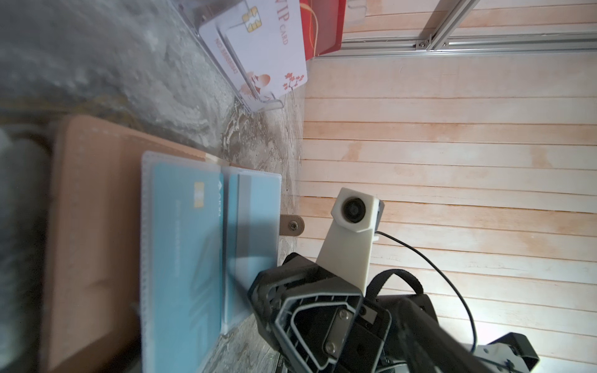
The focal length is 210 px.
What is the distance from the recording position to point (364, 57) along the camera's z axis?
2.229ft

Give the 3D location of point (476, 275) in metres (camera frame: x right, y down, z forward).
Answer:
(0.603, 0.254, 0.684)

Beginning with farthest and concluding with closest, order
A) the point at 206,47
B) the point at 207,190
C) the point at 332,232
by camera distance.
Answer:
the point at 332,232
the point at 206,47
the point at 207,190

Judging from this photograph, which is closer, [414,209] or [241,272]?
[241,272]

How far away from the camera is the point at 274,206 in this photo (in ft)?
0.557

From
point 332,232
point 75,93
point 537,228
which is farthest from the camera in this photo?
point 537,228

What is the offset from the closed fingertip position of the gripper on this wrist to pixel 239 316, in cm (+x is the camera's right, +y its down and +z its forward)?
(-3.5, 2.7, 4.7)

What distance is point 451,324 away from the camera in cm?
70.1

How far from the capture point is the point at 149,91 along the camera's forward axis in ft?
0.270

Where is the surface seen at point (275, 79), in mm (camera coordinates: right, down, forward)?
(-14, -83, 166)

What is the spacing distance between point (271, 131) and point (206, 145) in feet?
0.505

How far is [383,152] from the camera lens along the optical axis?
69.5 cm

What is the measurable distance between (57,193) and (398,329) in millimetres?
126

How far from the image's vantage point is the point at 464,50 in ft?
2.024

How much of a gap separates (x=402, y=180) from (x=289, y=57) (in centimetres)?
65.7

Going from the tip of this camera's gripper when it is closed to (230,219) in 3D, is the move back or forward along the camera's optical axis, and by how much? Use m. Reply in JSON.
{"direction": "forward", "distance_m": 0.031}

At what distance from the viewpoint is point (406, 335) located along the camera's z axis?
86 mm

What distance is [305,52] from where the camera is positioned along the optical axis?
0.538ft

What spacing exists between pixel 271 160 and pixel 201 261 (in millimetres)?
192

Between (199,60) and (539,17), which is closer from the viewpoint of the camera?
(199,60)

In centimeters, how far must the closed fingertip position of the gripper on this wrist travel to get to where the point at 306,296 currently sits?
3.4

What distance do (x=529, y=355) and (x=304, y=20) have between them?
1.493 ft

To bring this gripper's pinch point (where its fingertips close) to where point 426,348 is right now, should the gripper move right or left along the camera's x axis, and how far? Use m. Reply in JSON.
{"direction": "right", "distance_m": 0.048}

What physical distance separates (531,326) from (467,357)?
100.9 centimetres

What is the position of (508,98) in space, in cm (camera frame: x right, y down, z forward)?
(65.8, -26.7, 63.6)

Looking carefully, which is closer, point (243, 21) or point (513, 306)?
point (243, 21)

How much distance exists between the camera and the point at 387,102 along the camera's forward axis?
682mm
